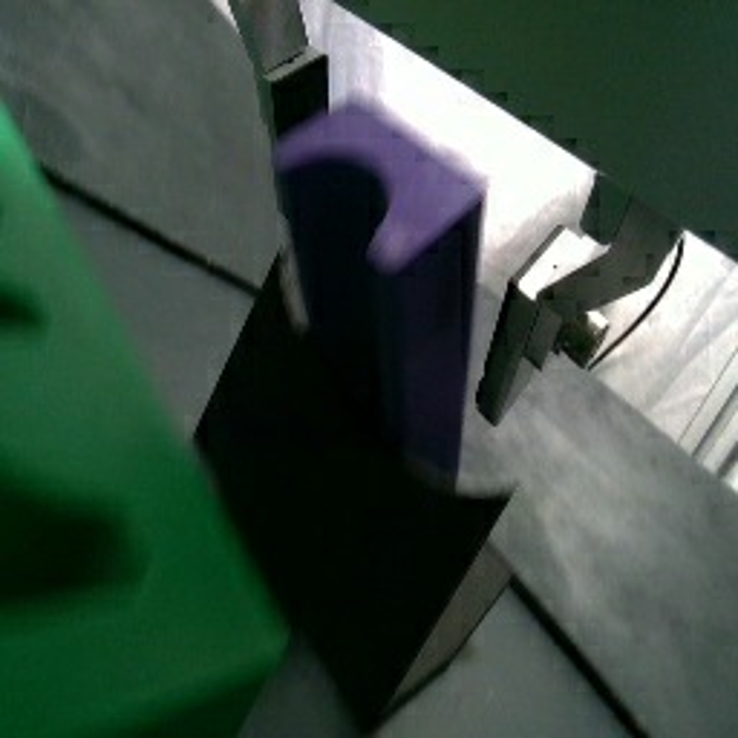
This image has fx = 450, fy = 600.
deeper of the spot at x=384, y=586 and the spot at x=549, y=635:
the spot at x=549, y=635
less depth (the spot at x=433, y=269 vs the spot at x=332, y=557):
the spot at x=433, y=269
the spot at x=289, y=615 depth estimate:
0.159 m
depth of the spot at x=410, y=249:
0.110 m
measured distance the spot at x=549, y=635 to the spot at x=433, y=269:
0.278 m
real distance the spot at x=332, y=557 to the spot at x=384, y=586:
0.021 m
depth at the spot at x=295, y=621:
0.158 m
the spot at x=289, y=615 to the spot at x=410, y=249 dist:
0.107 m
